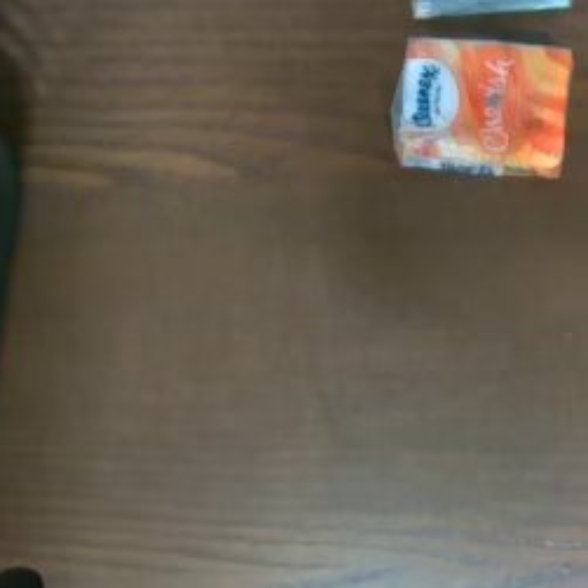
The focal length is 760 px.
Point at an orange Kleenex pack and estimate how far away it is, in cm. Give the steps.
Pixel: (483, 87)
Edge pixels: (395, 101), (566, 114)
Span in the image = √((566 − 395)² + (114 − 101)²) = 171 px
Physical span ≈ 7.3 cm
Distance = focal length × physical span ÷ span in the image = 760 × 7.3 ÷ 171 = 32.4 cm
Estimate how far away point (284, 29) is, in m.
0.361
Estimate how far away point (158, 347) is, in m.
0.347
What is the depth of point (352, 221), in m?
0.349
